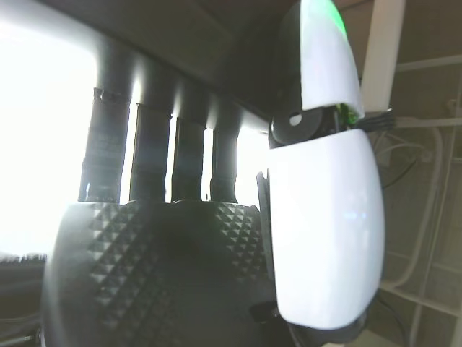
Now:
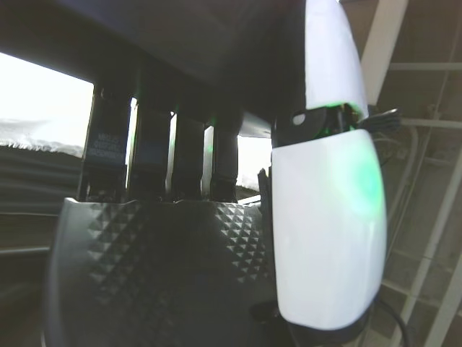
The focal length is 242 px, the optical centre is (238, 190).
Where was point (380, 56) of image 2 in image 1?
[385, 57]
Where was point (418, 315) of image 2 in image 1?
out of view
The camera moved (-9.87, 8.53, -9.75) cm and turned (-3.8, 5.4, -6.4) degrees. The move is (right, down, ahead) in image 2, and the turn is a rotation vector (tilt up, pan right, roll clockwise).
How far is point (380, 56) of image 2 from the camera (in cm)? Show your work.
In image 1: (385, 57)
Lens distortion: small
With the camera's turn undone = (385, 57) rotated by (3.8, -5.4, 6.4) degrees = (374, 59)
Parallax in x = 374 - 380 = -6 px, too small to triangulate
Estimated depth: about 168.9 cm
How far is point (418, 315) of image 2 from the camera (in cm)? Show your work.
In image 1: out of view, so can't triangulate
Estimated depth: about 200.1 cm
